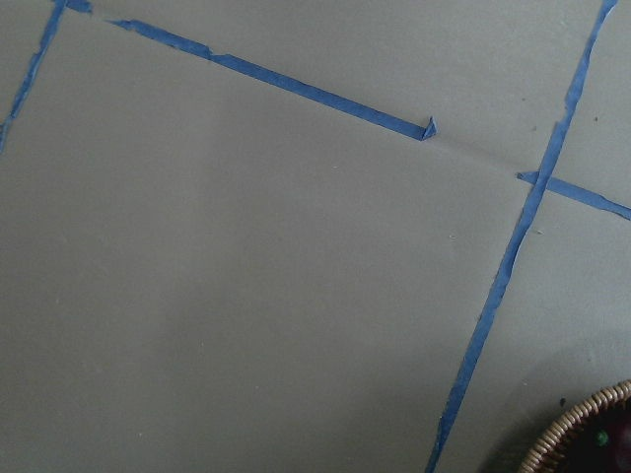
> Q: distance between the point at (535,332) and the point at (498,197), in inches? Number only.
4.0
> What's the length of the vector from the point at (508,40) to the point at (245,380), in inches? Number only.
12.7
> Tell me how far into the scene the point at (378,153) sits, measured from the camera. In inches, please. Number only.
13.5
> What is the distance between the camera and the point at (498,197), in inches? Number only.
13.3
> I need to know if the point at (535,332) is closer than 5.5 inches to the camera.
no
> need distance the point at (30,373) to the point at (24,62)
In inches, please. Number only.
9.6
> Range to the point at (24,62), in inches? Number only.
14.1
